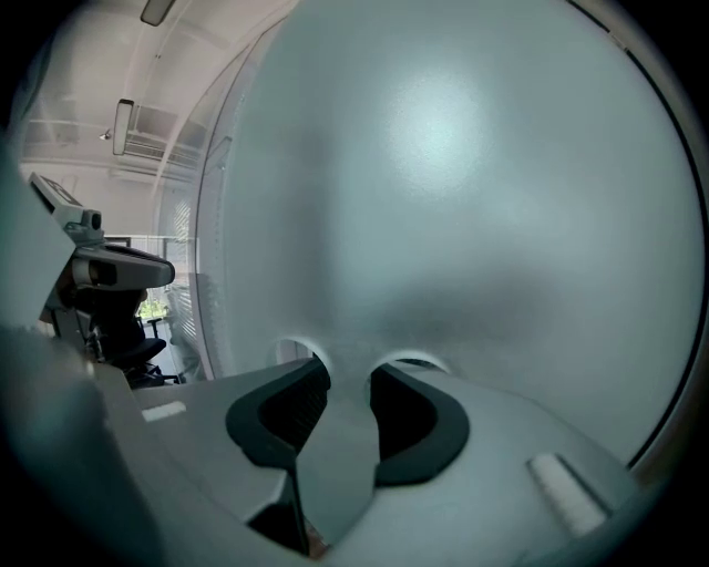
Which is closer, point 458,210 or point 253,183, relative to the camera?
point 458,210

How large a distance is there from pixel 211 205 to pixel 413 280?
0.49 m

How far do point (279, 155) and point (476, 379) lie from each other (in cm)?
40.7

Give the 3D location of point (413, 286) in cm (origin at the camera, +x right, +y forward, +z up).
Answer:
(6.2, 16.7, -0.9)

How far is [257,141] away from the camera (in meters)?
0.24

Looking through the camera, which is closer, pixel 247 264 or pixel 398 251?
pixel 398 251

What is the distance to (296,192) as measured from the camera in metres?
0.22

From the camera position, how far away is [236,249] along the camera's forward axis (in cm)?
28.1

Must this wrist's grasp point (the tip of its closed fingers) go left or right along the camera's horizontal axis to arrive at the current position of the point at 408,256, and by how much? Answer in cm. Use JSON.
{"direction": "right", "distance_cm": 6.3}

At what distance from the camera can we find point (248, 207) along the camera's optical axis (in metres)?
0.26

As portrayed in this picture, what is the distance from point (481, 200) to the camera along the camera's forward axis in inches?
5.20

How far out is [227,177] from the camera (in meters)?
0.29

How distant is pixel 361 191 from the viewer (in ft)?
0.59

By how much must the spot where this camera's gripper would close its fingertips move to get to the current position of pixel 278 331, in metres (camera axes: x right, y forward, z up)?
(-0.103, 0.119, -0.026)

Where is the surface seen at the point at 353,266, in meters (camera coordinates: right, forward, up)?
(0.000, 0.191, 0.013)

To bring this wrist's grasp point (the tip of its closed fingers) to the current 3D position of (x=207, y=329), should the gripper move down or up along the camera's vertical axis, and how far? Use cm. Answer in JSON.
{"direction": "down", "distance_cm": 9.7}

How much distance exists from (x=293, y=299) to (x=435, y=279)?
18.6cm

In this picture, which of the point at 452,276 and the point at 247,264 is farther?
the point at 247,264

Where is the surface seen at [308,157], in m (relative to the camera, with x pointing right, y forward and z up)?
(-0.065, 0.205, 0.172)

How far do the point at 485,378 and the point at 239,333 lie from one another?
410mm

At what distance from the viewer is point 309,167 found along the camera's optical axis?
0.20 meters

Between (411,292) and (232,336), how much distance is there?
37.9 centimetres

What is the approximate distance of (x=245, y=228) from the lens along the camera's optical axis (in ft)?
0.87

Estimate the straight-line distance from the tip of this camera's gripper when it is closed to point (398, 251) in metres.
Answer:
0.12

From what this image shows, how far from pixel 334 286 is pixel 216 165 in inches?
18.56
